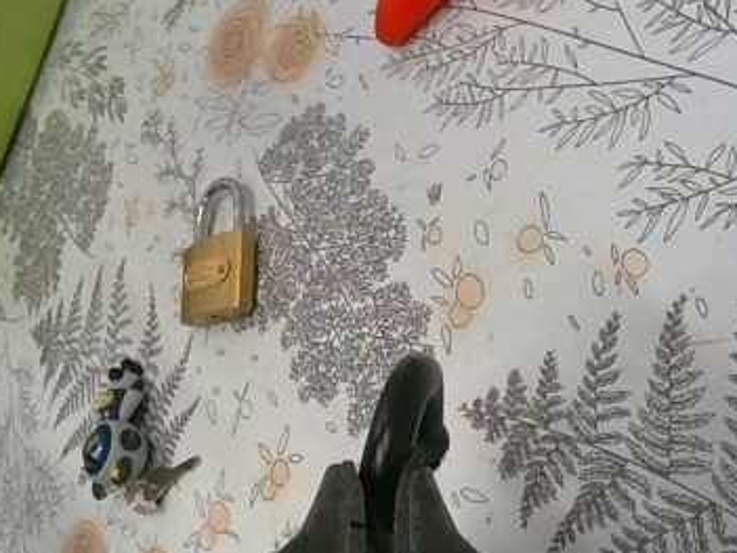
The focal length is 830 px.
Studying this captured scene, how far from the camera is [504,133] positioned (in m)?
0.25

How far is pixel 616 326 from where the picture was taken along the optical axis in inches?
8.36

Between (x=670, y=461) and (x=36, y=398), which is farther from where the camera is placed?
(x=36, y=398)

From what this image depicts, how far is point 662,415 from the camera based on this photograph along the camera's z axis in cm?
19.8

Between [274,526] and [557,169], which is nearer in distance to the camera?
[557,169]

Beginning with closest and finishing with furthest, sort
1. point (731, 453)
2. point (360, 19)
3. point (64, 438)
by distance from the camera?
point (731, 453), point (360, 19), point (64, 438)

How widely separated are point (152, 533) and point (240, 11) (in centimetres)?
22.2

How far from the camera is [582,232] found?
0.23 metres

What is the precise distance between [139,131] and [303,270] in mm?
150

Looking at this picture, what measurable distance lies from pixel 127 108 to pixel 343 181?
17.1cm

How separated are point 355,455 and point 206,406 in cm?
8.3

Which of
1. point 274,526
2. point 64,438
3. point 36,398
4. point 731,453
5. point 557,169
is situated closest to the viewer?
point 731,453

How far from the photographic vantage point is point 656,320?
0.673 feet

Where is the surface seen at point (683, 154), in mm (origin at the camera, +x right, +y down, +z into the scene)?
(80, -31, 212)

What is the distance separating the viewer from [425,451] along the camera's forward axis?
0.14 m

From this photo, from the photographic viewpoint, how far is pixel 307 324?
293 mm

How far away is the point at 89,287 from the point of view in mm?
406

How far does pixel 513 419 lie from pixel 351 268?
0.09 meters

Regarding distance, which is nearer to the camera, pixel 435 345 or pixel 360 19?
pixel 435 345

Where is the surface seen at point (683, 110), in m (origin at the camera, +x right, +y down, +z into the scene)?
(0.081, -0.042, 0.215)

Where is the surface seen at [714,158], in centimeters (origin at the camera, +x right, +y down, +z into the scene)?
(8.6, -2.9, 20.6)

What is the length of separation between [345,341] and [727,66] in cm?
14.0

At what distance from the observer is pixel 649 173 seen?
0.22 meters
